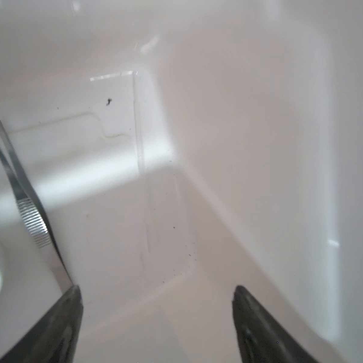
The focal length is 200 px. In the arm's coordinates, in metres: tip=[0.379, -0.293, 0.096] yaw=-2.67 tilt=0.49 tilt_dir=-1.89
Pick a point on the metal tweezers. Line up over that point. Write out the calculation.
Metal tweezers: at (26, 201)
Where the gripper would land: (118, 232)
Error right in the image ≈ -0.064 m
Error up in the image ≈ 0.030 m
Image right, in the arm's axes = (cos(yaw), sin(yaw)) = (cos(-2.67), sin(-2.67)) = (-0.891, -0.454)
Image up, in the arm's axes = (-sin(yaw), cos(yaw)) = (0.454, -0.891)
Move = error right × image right + error up × image up = -0.064 × (-0.891, -0.454) + 0.030 × (0.454, -0.891) = (0.071, 0.002) m
New position = tip + move = (0.379, -0.293) + (0.071, 0.002) = (0.450, -0.291) m
Length of the move = √(0.071² + 0.002²) = 0.071 m
Lined up before the move (within 0.02 m)? 0.071 ≥ 0.02, so no
